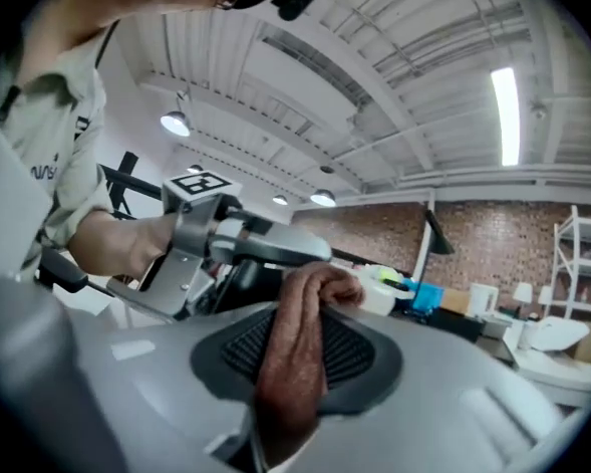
Give me the range from the camera to the rust-brown cloth. Give it in m. Just the number.
Answer: 0.09
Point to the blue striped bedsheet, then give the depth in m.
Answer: Not in the image.
